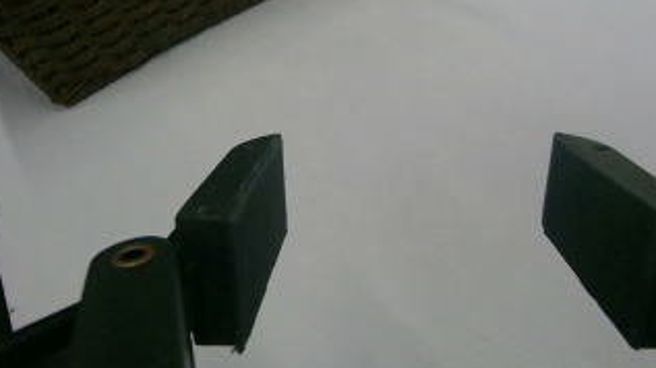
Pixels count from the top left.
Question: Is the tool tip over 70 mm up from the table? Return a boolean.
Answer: true

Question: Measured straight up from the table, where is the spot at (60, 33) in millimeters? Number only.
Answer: 52

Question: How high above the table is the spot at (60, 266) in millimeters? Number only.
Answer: 0

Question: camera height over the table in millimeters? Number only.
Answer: 209

